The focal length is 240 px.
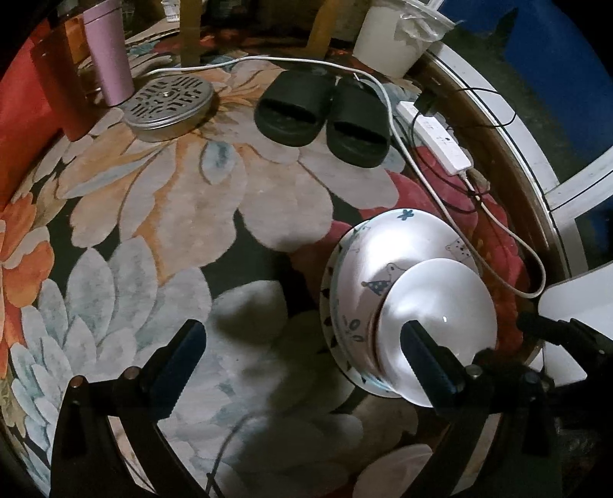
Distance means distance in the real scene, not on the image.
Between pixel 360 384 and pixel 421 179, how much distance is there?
0.307 m

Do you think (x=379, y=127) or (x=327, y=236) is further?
(x=379, y=127)

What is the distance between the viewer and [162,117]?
0.221m

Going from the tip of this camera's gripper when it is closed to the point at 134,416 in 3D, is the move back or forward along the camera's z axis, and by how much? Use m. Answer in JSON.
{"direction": "back", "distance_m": 0.083}

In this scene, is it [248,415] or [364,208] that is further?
[364,208]

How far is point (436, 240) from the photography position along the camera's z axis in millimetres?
244

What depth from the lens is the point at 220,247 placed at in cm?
23.0

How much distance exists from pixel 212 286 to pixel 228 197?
10.1 centimetres

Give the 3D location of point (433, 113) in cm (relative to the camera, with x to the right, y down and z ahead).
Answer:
(26.7, -29.8, 37.5)

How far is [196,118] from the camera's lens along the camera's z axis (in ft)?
0.838

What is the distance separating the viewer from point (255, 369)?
20.2 cm

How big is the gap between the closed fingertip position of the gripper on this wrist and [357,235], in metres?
0.105

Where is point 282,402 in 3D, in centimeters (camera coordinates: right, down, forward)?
(-2.2, 14.2, 19.7)

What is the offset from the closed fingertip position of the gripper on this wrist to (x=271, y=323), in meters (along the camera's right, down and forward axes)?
(-0.033, 0.030, 0.089)

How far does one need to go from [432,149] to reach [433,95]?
11.5cm

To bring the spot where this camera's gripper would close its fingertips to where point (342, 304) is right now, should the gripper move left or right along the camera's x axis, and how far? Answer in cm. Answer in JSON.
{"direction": "right", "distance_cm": 3.2}

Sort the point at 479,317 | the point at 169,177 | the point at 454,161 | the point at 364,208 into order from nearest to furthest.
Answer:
1. the point at 479,317
2. the point at 169,177
3. the point at 364,208
4. the point at 454,161

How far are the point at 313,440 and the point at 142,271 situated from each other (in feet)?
0.814

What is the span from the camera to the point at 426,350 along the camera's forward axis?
0.267ft

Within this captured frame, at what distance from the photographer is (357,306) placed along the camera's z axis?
216 millimetres

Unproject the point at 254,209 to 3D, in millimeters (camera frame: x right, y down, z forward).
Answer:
(-56, -51, 253)

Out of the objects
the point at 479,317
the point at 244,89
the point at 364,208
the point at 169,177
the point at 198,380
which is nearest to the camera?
the point at 479,317

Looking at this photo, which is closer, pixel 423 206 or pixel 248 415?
pixel 248 415

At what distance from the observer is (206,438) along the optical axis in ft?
0.542

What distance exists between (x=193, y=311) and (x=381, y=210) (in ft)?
0.830

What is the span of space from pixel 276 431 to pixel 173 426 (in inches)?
4.15

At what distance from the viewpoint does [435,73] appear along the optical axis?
435mm
